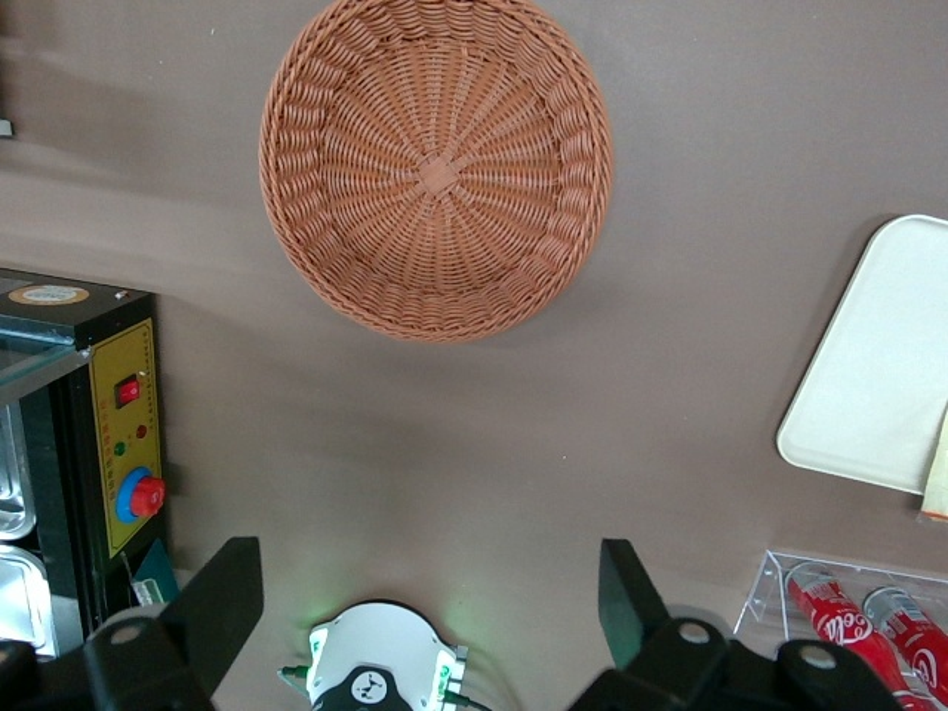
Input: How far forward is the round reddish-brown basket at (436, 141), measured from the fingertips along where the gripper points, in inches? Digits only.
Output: 14.9
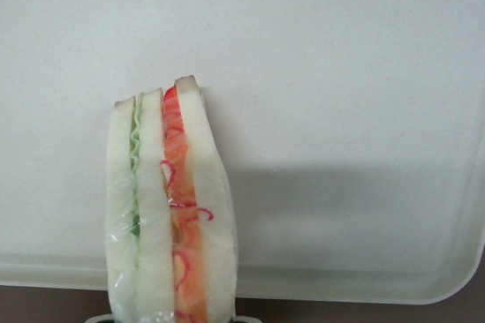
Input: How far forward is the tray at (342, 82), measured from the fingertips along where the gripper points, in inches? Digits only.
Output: 2.1
